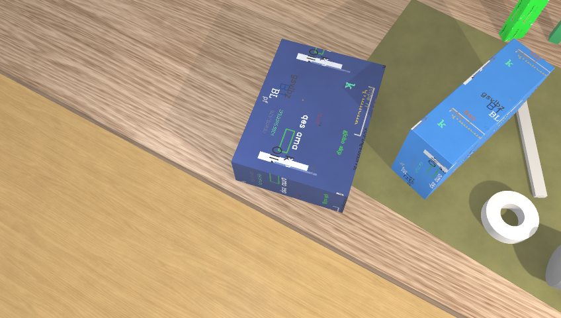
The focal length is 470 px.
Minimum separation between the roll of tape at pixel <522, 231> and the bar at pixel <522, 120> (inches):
0.8 in
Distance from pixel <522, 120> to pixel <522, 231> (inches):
7.1 in
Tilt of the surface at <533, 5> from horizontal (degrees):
90 degrees
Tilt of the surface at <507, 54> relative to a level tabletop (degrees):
0 degrees
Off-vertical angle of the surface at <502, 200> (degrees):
90 degrees
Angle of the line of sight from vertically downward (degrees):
25 degrees
